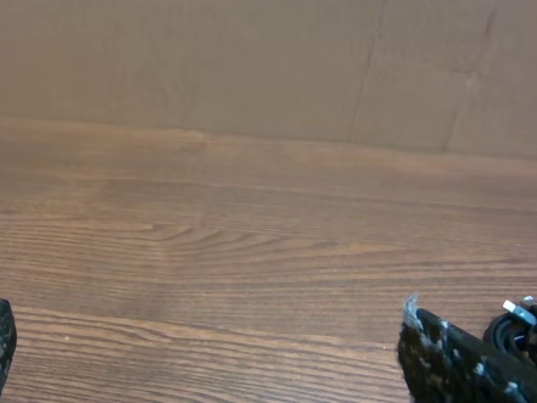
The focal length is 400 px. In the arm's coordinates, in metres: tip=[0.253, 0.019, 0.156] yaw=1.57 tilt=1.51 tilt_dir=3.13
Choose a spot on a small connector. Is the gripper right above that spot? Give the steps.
Small connector: at (510, 306)
Spot straight below the gripper: below the image
Offset right in the image ≈ 0.242 m
Offset up in the image ≈ 0.151 m
Image right, in the arm's axes = (cos(yaw), sin(yaw)) = (cos(1.57), sin(1.57)) = (0.001, 1.000)
Image up, in the arm's axes = (-sin(yaw), cos(yaw)) = (-1.000, 0.001)
Move = offset right × image right + offset up × image up = 0.242 × (0.001, 1.000) + 0.151 × (-1.000, 0.001) = (-0.151, 0.242) m
New position = tip + move = (0.253, 0.019) + (-0.151, 0.242) = (0.102, 0.261) m
Distance to move = √((-0.151)² + 0.242²) = 0.285 m
Lined up (within 0.02 m)? 0.285 ≥ 0.02, so no
